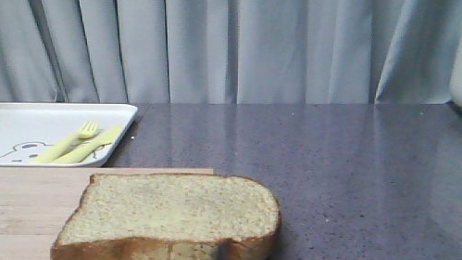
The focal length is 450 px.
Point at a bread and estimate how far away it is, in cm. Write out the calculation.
Location: (161, 220)
Edge pixels: (66, 223), (280, 218)
Size in pixels = sqrt((280 - 66)^2 + (223 - 218)^2) = 214 px
Real size ≈ 14.0 cm
Depth = focal length * real size / size in pixels = 450 * 14.0 / 214 = 29.4 cm
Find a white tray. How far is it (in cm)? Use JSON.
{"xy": [3, 133], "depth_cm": 59.2}
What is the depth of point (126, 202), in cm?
32.4
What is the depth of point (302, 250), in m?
0.33
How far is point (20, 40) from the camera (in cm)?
73.8
